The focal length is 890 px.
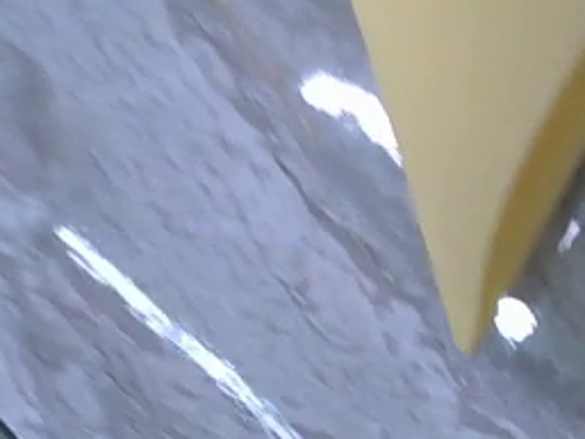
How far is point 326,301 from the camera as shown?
5.16 inches

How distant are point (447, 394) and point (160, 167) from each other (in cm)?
5.9

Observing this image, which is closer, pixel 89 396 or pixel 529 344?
pixel 529 344

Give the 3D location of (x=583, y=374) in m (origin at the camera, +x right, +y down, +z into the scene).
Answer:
(0.035, 0.019, 0.109)

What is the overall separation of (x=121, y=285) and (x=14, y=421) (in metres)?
0.06

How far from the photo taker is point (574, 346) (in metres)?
0.11

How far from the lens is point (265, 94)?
129mm

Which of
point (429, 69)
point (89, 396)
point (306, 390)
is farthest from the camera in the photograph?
point (89, 396)

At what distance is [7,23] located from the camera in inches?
6.39

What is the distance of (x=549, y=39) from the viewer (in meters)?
0.10

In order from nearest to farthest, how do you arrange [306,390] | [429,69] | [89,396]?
[429,69] < [306,390] < [89,396]

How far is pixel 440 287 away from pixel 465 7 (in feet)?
0.11

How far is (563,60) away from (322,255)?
4.7 cm

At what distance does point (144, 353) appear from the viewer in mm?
161

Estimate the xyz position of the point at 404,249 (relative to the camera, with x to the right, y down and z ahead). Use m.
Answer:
(0.015, 0.004, 0.121)

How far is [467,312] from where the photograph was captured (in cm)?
11.1

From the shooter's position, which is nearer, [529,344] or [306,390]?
[529,344]

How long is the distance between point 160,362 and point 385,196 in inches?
2.37

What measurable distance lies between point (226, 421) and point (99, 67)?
2.53 inches

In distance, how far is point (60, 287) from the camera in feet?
0.57

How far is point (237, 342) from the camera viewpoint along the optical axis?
0.476 feet

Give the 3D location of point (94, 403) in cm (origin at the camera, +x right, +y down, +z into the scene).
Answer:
(-4.0, 3.7, 17.5)

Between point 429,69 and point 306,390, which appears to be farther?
point 306,390
